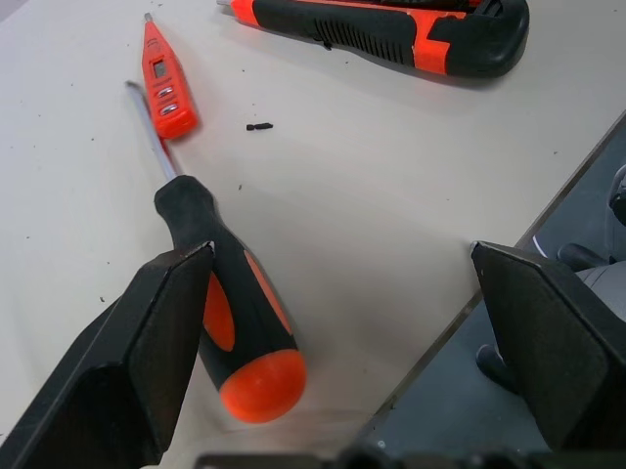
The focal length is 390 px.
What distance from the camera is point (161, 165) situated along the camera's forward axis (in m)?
0.148

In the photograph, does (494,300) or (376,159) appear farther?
(376,159)

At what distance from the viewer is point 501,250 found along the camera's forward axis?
8.7cm

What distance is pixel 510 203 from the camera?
0.106 meters

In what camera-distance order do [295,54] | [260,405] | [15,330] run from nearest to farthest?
1. [260,405]
2. [15,330]
3. [295,54]

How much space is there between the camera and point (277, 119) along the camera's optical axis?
5.81 inches

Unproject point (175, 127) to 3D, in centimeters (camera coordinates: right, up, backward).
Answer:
(-5.4, 4.2, -15.0)

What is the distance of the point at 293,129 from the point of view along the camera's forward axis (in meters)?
0.143

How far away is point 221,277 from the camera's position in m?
0.101

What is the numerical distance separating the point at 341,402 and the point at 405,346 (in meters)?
0.021

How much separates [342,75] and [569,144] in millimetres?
82

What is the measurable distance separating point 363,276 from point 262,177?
0.052 metres

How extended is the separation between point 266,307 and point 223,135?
82mm

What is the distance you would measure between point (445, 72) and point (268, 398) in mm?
114

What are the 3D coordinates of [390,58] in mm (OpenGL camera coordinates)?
(28, 65, -139)

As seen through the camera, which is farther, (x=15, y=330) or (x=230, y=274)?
(x=15, y=330)

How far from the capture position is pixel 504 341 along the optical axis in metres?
0.085

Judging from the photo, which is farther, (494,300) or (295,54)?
(295,54)

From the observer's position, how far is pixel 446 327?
96 mm

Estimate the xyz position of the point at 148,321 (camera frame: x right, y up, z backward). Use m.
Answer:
(-0.028, -0.014, -0.064)

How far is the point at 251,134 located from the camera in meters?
0.147

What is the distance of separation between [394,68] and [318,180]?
55mm

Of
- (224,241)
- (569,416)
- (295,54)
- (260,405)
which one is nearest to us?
(569,416)
